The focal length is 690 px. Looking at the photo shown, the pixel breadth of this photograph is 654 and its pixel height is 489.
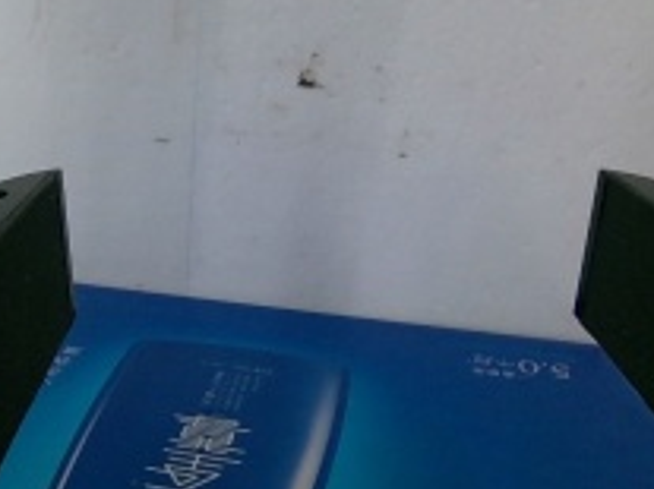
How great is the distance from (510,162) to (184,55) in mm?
122

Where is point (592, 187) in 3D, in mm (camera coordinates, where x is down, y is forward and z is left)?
(-20, 247, -92)

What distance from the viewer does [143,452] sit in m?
0.159

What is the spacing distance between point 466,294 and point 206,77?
12.4 centimetres

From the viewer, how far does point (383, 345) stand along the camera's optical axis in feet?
0.780

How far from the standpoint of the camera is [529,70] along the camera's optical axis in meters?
0.238

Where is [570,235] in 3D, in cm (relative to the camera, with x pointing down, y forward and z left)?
(-0.4, 25.2, -8.5)

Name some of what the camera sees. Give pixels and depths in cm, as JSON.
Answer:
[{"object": "carton", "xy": [355, 465], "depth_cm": 16.7}]

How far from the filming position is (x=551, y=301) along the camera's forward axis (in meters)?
0.259

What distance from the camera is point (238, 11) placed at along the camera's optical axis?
0.774 feet

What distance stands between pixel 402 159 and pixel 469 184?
0.025m

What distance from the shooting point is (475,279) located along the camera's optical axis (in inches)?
10.14

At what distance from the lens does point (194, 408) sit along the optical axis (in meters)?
0.180

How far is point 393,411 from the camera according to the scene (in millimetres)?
193

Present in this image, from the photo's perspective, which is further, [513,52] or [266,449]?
[513,52]

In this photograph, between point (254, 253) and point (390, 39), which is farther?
point (254, 253)

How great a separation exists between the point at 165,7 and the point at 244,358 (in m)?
0.126

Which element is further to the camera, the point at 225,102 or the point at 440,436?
the point at 225,102
